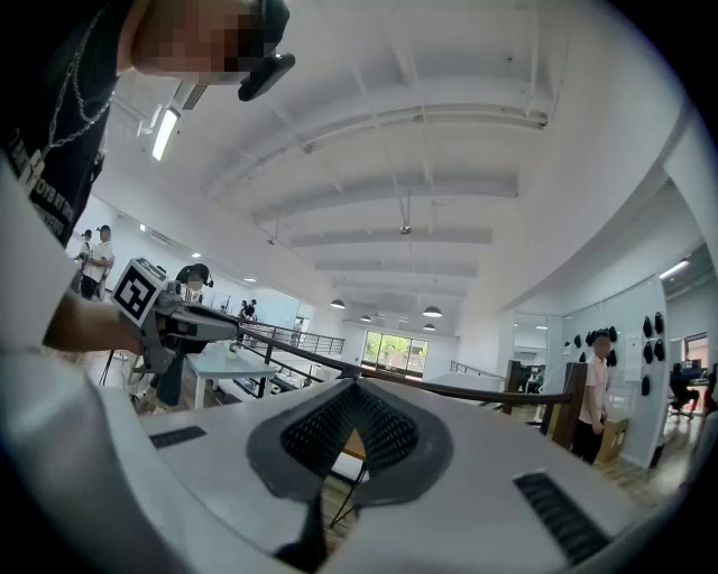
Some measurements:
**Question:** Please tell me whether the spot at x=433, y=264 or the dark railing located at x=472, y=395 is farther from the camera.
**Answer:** The spot at x=433, y=264 is farther.

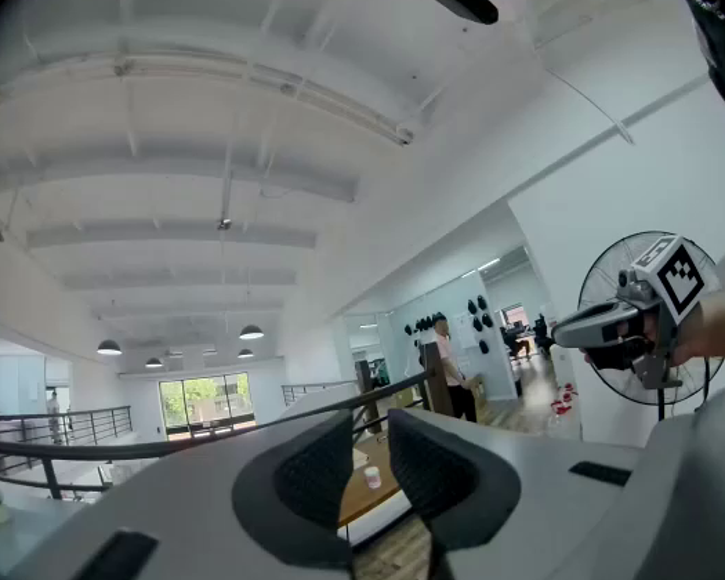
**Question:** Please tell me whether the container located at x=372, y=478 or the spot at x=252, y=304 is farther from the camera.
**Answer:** The spot at x=252, y=304 is farther.

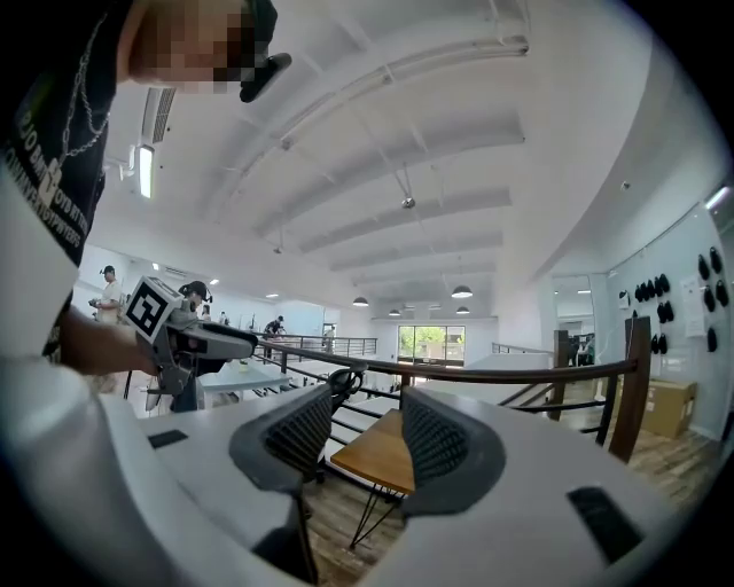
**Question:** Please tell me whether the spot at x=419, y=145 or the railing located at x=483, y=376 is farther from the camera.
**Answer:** The spot at x=419, y=145 is farther.

